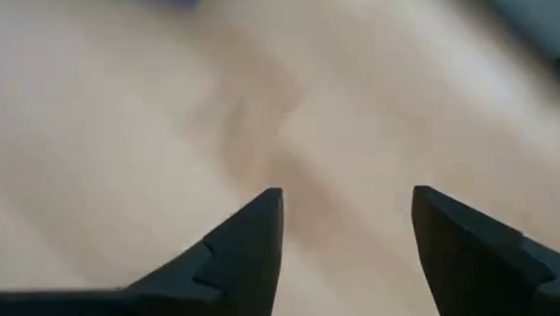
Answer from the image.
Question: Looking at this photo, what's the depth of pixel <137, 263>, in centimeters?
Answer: I'd estimate 22.6 centimeters.

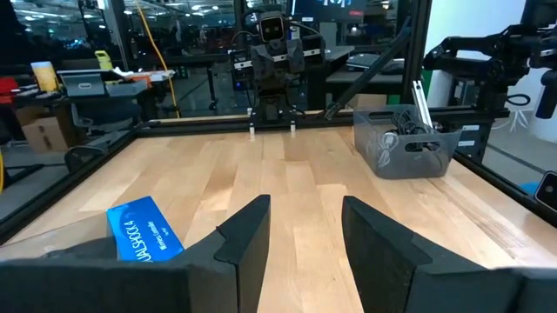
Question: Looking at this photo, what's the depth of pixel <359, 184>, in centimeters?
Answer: I'd estimate 47.2 centimeters.

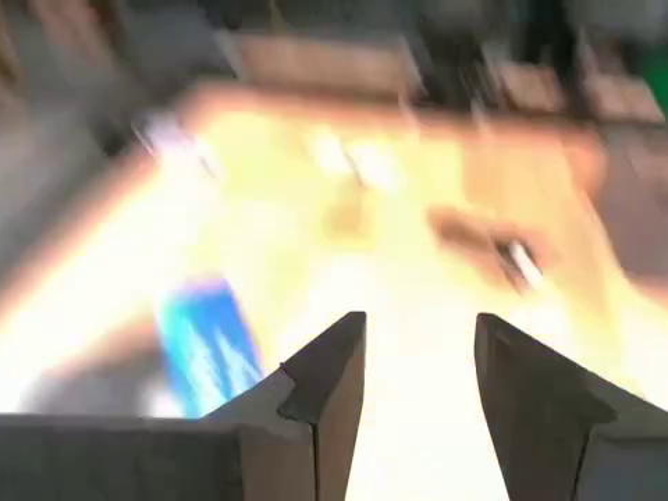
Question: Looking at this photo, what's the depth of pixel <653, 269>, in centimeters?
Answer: I'd estimate 41.6 centimeters.

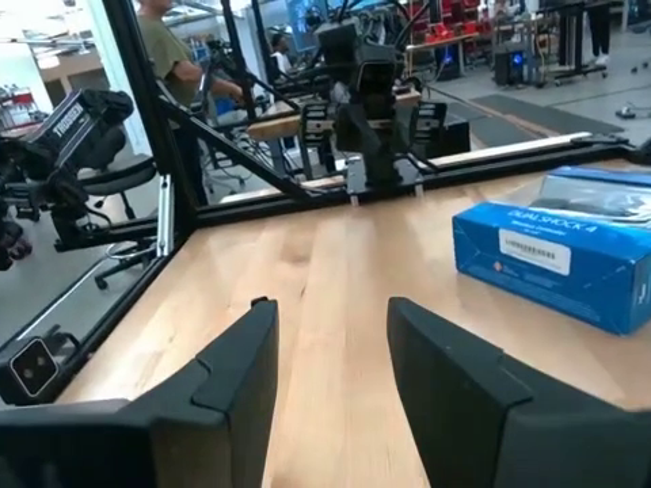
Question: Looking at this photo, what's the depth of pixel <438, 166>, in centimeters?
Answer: I'd estimate 80.1 centimeters.

